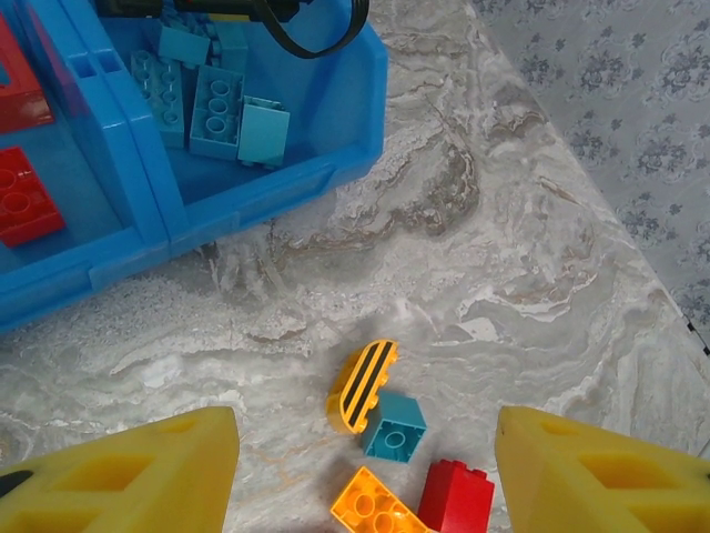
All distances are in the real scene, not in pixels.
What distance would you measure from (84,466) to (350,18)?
0.264m

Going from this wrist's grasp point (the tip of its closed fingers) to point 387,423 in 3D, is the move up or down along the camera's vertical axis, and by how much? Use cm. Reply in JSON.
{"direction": "down", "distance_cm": 6.5}

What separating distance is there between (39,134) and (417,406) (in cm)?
30.2

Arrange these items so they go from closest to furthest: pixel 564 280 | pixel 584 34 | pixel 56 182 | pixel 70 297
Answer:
pixel 70 297 → pixel 56 182 → pixel 564 280 → pixel 584 34

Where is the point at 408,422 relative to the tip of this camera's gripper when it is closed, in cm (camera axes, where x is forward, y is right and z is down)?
(17.9, 2.9, 6.2)

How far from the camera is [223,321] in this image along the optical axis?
0.282 metres

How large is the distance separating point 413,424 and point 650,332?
0.292m

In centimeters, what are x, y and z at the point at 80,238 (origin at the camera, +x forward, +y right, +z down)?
(26.3, -17.1, -1.8)

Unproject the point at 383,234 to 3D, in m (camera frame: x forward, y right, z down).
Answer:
(0.348, 0.018, -0.026)

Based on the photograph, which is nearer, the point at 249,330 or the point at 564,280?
the point at 249,330

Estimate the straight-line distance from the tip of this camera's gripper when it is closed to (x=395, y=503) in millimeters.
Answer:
199

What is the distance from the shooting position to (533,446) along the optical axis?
7.4cm

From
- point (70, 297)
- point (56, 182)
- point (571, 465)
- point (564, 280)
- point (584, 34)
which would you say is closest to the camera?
point (571, 465)

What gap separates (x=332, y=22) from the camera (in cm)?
26.7

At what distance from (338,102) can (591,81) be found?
1.197 feet

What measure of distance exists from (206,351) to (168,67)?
0.655 feet

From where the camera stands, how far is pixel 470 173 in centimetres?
40.4

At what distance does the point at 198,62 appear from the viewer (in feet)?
0.994

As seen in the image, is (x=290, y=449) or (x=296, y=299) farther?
(x=296, y=299)

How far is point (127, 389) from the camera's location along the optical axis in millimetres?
251

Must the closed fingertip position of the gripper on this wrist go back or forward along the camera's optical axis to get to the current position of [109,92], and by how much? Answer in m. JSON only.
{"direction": "forward", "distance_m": 0.095}

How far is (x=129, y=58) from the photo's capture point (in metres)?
0.311

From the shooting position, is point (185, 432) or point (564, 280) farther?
point (564, 280)

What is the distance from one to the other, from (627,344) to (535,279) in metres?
0.112

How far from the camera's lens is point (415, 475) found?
292 mm

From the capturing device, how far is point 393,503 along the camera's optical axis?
0.260m

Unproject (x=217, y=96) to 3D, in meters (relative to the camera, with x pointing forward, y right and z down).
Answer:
(0.306, -0.101, -0.121)
